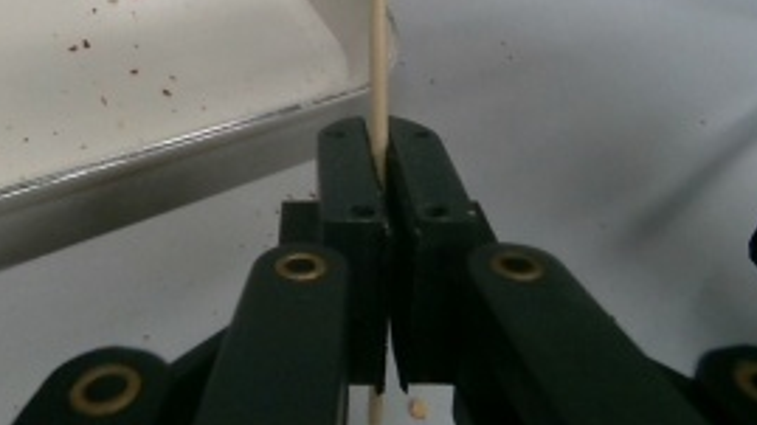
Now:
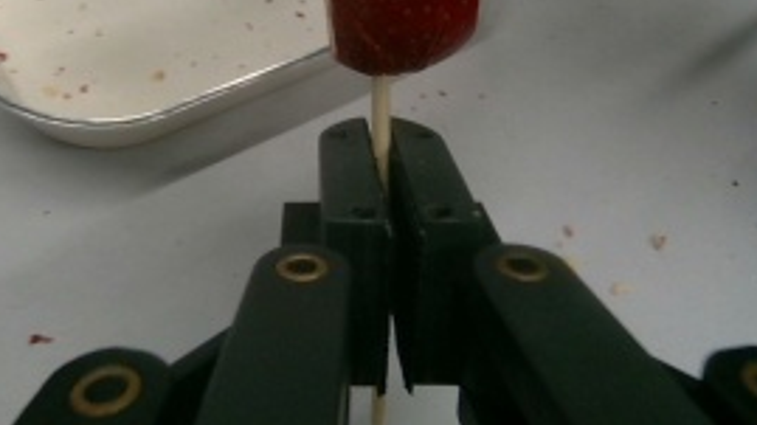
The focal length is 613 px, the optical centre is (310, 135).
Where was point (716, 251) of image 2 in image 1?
hidden
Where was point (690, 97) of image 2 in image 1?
[579, 217]
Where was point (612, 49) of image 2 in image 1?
[505, 158]
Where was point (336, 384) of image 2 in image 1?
on the gripper
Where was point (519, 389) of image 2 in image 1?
on the gripper
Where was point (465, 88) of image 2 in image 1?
hidden
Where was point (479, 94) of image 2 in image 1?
hidden
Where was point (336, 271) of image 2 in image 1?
on the gripper
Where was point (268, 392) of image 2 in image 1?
on the gripper
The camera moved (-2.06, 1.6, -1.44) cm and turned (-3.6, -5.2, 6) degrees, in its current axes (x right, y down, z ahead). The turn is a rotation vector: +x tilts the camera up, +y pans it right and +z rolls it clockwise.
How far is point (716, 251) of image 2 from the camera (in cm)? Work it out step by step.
Same point in image 1: hidden, so can't triangulate
Depth ≈ 15.6 cm
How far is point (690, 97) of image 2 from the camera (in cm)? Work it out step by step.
Same point in image 1: (579, 217)
Lens distortion: small
Corrected for the turn = (579, 217) rotated by (3.6, 5.2, -6) degrees = (652, 148)
Shift in y = 148 - 97 = 51 px
Pixels from centre = 148 - 135 = 13 px
Depth = (focal length × move down - pixels from centre × move ahead) / shift = (613 × 1.6 - 13 × (-1.44)) / 51 = (980.8 - (-18.72)) / 51 = 999.52 / 51 = 19.6 cm
